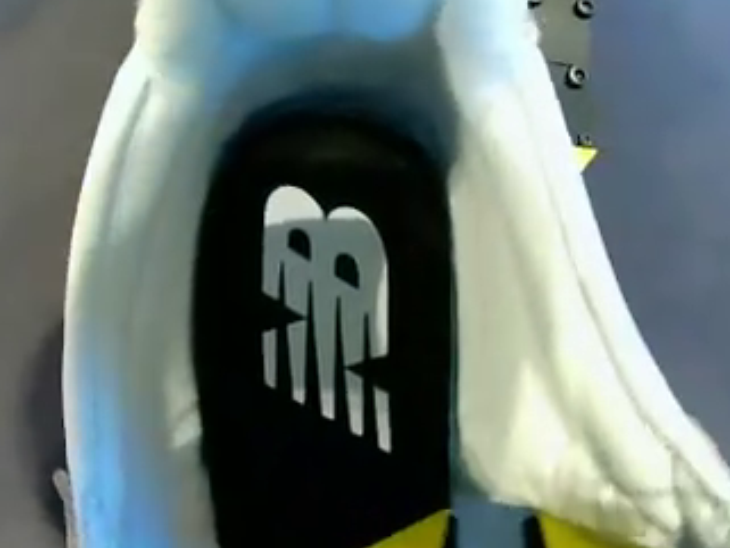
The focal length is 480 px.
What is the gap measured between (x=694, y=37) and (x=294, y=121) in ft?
0.680

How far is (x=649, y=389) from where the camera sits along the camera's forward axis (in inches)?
2.68

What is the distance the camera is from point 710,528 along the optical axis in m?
0.057

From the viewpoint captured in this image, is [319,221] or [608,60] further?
[608,60]

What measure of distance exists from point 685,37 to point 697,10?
3.1 centimetres

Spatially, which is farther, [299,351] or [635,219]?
[635,219]

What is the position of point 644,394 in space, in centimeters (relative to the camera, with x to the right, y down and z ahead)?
(4.6, 2.0, 6.8)

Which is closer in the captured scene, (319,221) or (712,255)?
(319,221)

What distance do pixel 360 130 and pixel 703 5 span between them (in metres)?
0.225

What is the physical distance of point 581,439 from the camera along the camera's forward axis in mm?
76

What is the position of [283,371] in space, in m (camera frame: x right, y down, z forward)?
(-0.019, 0.021, 0.107)

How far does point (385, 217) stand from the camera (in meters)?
0.110

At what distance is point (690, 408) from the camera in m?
0.144

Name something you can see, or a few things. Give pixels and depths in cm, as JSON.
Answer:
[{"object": "white logo", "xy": [299, 287], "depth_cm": 10.9}]

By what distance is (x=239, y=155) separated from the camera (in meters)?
0.109

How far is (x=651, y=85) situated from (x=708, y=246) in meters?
0.076

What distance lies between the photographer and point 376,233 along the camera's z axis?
0.362 feet

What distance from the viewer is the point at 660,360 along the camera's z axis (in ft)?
0.485
